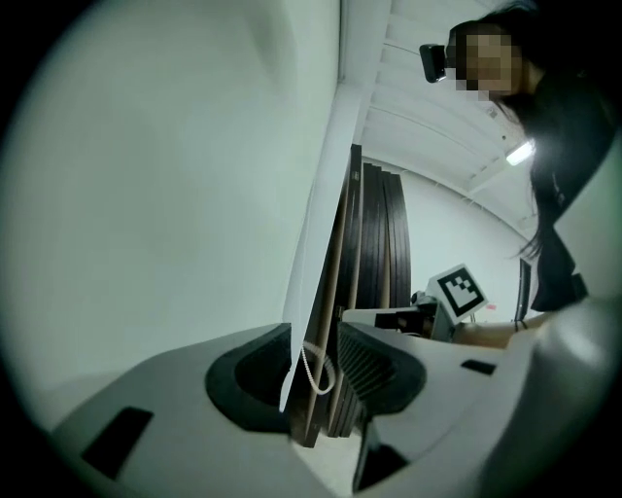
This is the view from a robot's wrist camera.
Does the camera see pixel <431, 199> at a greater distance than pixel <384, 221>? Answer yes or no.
Yes.
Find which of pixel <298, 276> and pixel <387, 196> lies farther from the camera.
Pixel <387, 196>.
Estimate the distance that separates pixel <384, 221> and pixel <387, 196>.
Approx. 16.8 cm.
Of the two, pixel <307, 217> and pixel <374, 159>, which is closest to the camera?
Pixel <307, 217>.
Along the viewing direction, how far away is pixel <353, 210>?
Approx. 68.7 cm.
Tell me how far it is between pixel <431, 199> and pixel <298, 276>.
Approx. 233.3 cm.
